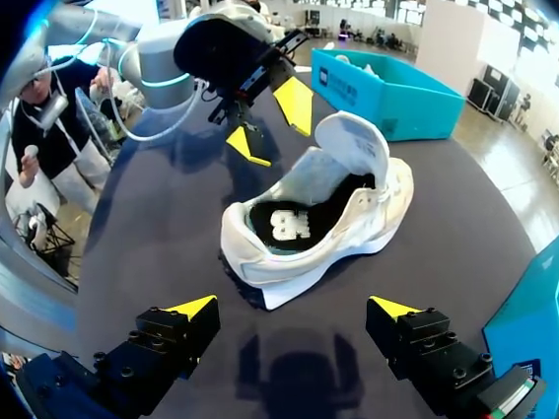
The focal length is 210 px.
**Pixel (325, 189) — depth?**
8.8 in

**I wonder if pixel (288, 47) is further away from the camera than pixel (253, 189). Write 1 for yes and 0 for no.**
0

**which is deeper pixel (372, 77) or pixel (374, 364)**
Pixel (372, 77)

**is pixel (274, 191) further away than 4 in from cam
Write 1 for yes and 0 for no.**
1

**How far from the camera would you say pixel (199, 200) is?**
12.8 in

